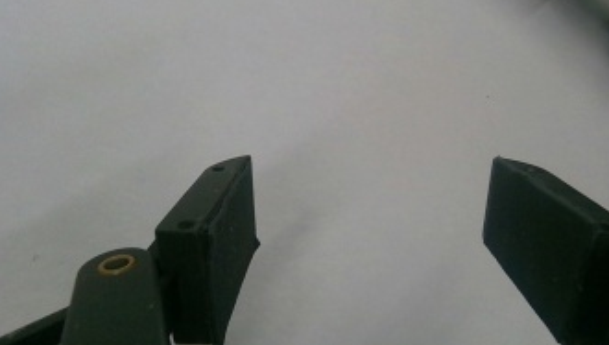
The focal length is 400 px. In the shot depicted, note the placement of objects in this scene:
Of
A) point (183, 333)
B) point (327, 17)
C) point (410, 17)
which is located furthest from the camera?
point (410, 17)

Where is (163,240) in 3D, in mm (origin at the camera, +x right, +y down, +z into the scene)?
(-25, 12, 74)

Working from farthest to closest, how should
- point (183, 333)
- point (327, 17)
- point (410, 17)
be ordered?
point (410, 17) > point (327, 17) > point (183, 333)

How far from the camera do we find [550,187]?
0.082 meters

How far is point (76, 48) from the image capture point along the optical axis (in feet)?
0.547

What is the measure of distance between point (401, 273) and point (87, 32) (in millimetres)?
164

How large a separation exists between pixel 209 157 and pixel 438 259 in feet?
0.350

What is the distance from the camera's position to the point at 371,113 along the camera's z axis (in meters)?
0.199

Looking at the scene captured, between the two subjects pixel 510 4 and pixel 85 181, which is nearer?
pixel 85 181

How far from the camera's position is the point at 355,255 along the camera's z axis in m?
0.162

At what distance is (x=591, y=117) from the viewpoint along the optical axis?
10.21 inches

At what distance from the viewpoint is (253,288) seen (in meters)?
0.144

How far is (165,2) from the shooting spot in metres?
0.191

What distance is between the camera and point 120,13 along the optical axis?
0.593 feet

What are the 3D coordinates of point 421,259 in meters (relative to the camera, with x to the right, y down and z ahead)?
(0.051, 0.038, 0.170)

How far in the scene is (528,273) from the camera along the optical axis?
0.086 m

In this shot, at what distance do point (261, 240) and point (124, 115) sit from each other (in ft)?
0.236

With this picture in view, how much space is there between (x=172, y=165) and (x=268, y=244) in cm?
4.7

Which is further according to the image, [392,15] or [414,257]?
[392,15]

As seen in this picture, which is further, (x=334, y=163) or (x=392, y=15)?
(x=392, y=15)

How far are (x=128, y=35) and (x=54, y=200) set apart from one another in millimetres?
78

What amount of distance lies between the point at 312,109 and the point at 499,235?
108mm

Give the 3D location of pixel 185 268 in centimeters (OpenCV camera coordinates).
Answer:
(-2.1, 1.7, 7.4)
